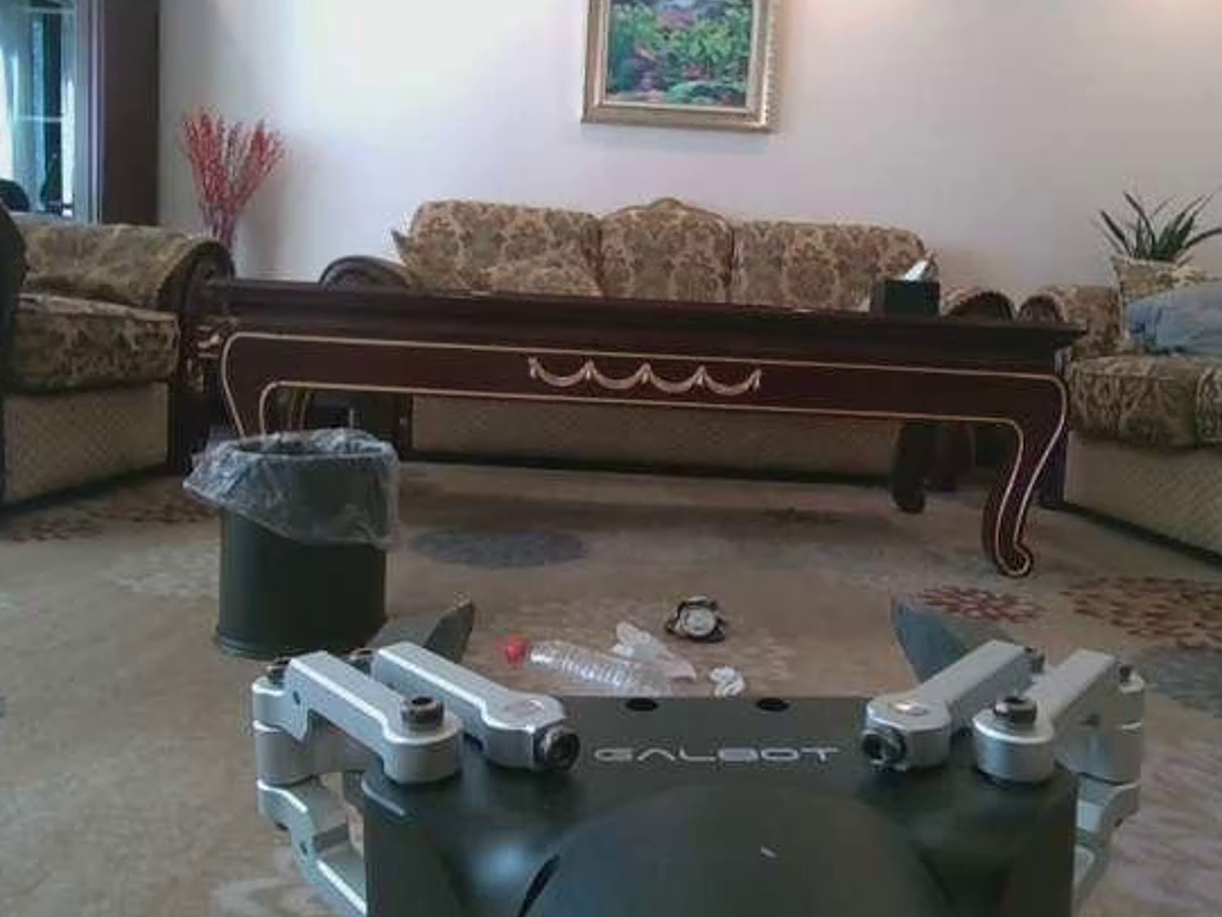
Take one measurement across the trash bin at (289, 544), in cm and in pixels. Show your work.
Actual span: about 21.0 cm
Edge pixels: (221, 551), (392, 535)
Span in pixels = sqrt((392 - 221)^2 + (551 - 535)^2) = 172 px
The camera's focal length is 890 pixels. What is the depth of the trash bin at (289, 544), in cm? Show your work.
Distance from the camera = focal length * actual span / span in pixels = 890 * 21.0 / 172 = 108.7 cm
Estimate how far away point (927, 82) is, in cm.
369.6
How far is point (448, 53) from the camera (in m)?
3.691
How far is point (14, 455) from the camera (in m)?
1.739
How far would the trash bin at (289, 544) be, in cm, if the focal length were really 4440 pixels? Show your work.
Distance from the camera = focal length * actual span / span in pixels = 4440 * 21.0 / 172 = 542.1 cm
